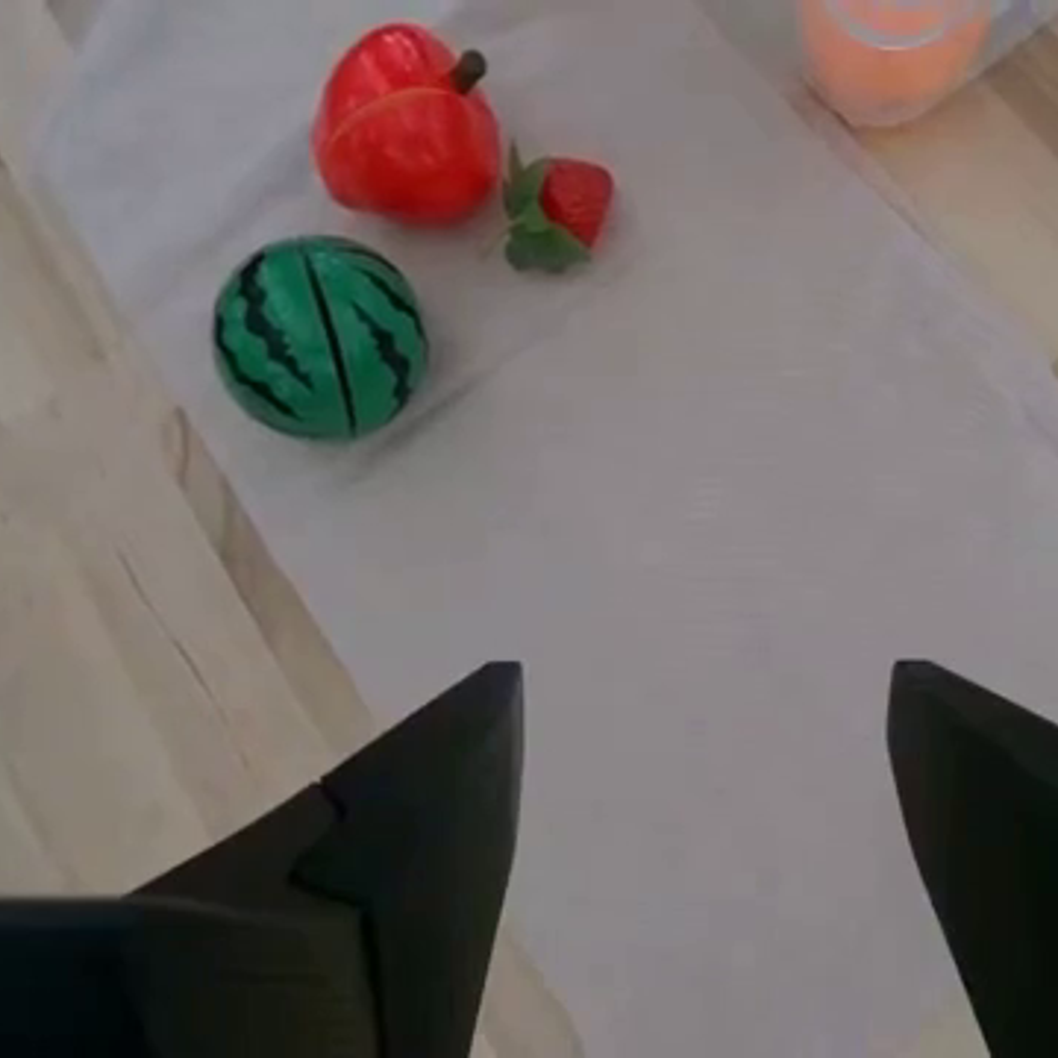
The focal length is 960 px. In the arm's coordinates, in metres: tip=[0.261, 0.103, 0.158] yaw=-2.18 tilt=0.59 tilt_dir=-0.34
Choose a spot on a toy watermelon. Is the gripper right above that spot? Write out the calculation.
Toy watermelon: at (321, 348)
Going straight down, the gripper lands at: (772, 721)
Offset right in the picture ~ -0.121 m
Offset up in the picture ~ 0.101 m
Picture right, in the arm's axes = (cos(yaw), sin(yaw)) = (cos(-2.18), sin(-2.18)) = (-0.572, -0.820)
Picture up, in the arm's axes = (-sin(yaw), cos(yaw)) = (0.820, -0.572)
Move = offset right * picture right + offset up * picture up = -0.121 * (-0.572, -0.820) + 0.101 * (0.820, -0.572) = (0.152, 0.041) m
Goal = tip + move = (0.261, 0.103) + (0.152, 0.041) = (0.413, 0.144) m
Length of the move = sqrt(0.152**2 + 0.041**2) = 0.157 m
Lined up (within 0.02 m)? 0.157 >= 0.02, so no
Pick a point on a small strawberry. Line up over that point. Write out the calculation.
Small strawberry: at (556, 195)
Going straight down, the gripper lands at: (772, 721)
Offset right in the picture ~ -0.062 m
Offset up in the picture ~ 0.159 m
Picture right, in the arm's axes = (cos(yaw), sin(yaw)) = (cos(-2.18), sin(-2.18)) = (-0.572, -0.820)
Picture up, in the arm's axes = (-sin(yaw), cos(yaw)) = (0.820, -0.572)
Move = offset right * picture right + offset up * picture up = -0.062 * (-0.572, -0.820) + 0.159 * (0.820, -0.572) = (0.166, -0.040) m
Goal = tip + move = (0.261, 0.103) + (0.166, -0.040) = (0.427, 0.063) m
Length of the move = sqrt(0.166**2 + (-0.040)**2) = 0.171 m
Already lined up (within 0.02 m)? 0.171 >= 0.02, so no
